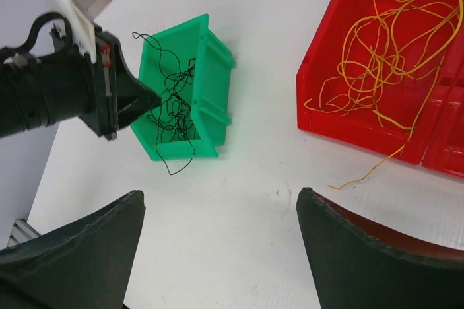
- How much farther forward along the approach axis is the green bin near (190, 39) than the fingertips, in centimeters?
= 31.5
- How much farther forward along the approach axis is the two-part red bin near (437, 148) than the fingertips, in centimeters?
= 7.1
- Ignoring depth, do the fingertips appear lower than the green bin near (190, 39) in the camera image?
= yes
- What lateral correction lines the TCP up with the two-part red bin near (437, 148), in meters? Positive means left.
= -0.174
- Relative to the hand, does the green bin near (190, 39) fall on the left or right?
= left
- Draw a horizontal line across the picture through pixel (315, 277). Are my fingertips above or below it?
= above
